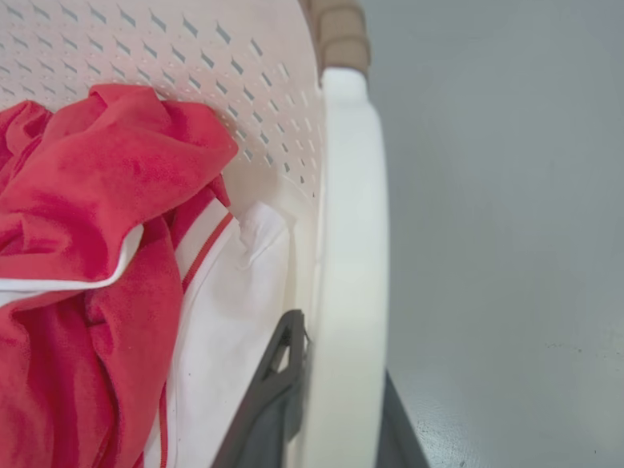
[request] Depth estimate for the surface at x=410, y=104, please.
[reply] 28.1 centimeters.
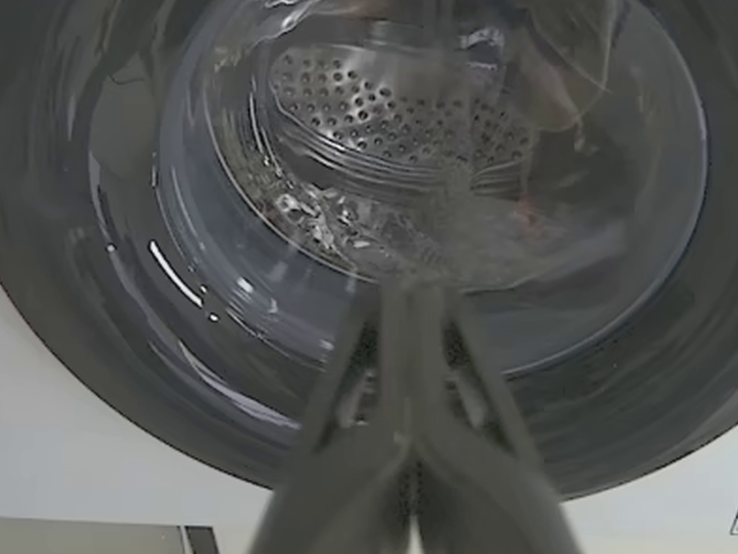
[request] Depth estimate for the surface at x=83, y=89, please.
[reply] 45.9 centimeters.
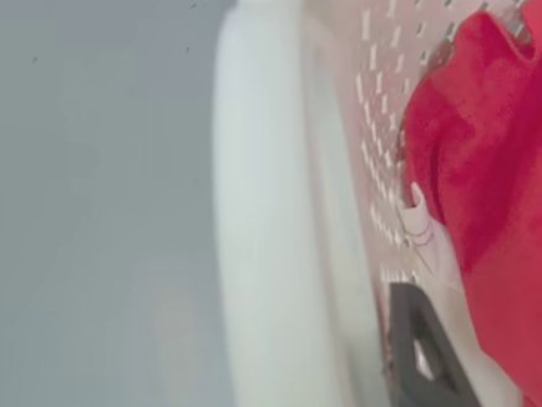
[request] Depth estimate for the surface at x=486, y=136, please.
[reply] 17.9 centimeters.
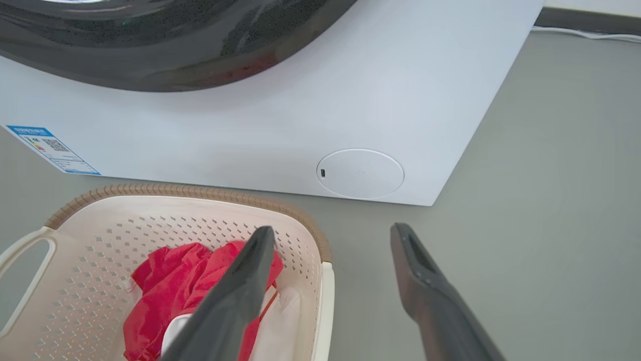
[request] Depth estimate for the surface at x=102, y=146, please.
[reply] 39.4 centimeters.
